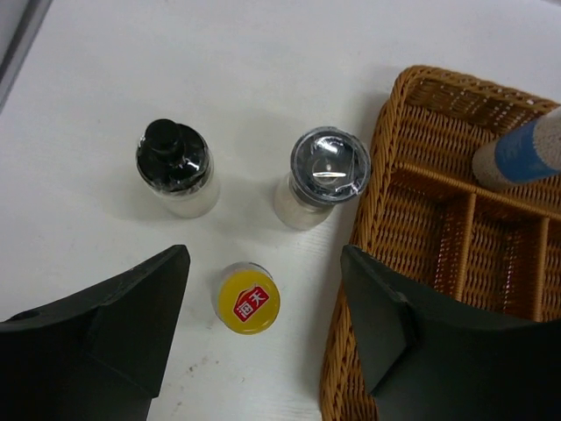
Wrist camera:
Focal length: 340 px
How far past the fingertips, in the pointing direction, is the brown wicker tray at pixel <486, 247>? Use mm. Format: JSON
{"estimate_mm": 139}

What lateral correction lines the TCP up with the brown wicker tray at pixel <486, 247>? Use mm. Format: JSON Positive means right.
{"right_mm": 251}

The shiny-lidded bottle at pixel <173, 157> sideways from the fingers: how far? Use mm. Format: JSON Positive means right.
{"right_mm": -70}

